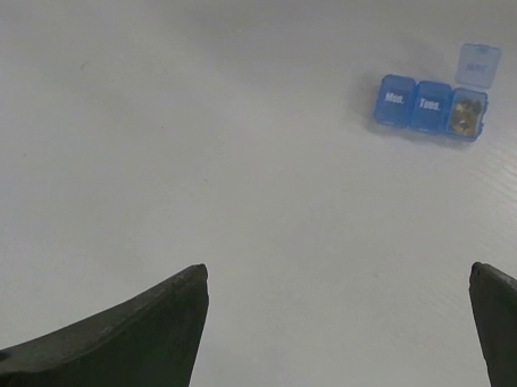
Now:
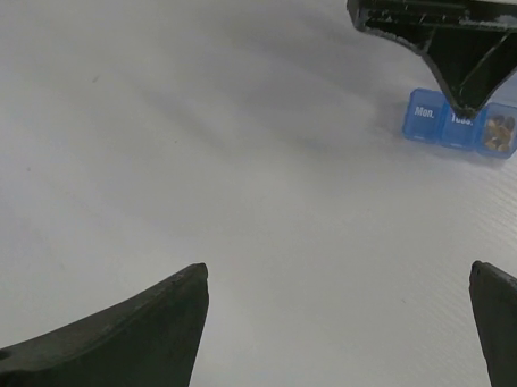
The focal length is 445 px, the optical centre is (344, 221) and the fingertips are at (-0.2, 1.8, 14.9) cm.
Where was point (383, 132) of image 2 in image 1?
[356, 117]
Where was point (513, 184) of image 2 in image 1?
[478, 166]
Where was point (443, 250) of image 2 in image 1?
[417, 231]
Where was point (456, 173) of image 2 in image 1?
[426, 156]
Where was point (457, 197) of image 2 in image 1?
[427, 180]
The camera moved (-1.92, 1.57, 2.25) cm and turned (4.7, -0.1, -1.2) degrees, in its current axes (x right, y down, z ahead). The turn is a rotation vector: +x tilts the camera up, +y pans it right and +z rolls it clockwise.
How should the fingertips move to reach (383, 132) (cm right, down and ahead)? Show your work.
Same point in image 1: (356, 117)
Lens distortion: small
Corrected for the turn = (356, 117) rotated by (-4.7, 0.1, 1.2) degrees = (358, 155)
Disparity in x = 358 - 383 = -25 px
Pixels from centre = 358 - 344 = 14 px
Depth = (focal length * move right - pixels from centre * move ahead) / disparity = (445 * (-1.92) - 14 * 2.25) / (-25) = (-854.4 - 31.5) / (-25) = -885.9 / (-25) = 35.4 cm
Right of the camera = (x - centre x) * depth / focal length = (383 - 344) * 35.4 / 445 = 3.1 cm
Down from the camera = (y - centre y) * depth / focal length = (132 - 221) * 35.4 / 445 = -7.1 cm
From the fingertips = (right, down, depth) - fingertips = (3.1, -7.1, 35.4) - (-0.2, 1.8, 14.9) = (3.3, -8.9, 20.5) cm
Between the fingers? no
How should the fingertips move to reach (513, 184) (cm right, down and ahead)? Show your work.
Same point in image 1: (478, 166)
Lens distortion: small
Corrected for the turn = (478, 166) rotated by (-4.7, 0.1, 1.2) degrees = (479, 206)
Disparity in x = 479 - 513 = -34 px
Pixels from centre = 479 - 344 = 135 px
Depth = (focal length * move right - pixels from centre * move ahead) / disparity = (445 * (-1.92) - 135 * 2.25) / (-34) = (-854.4 - 303.75) / (-34) = -1158.15 / (-34) = 34.1 cm
Right of the camera = (x - centre x) * depth / focal length = (513 - 344) * 34.1 / 445 = 13.0 cm
Down from the camera = (y - centre y) * depth / focal length = (184 - 221) * 34.1 / 445 = -2.8 cm
From the fingertips = (right, down, depth) - fingertips = (13.0, -2.8, 34.1) - (-0.2, 1.8, 14.9) = (13.2, -4.6, 19.2) cm
Between the fingers? no
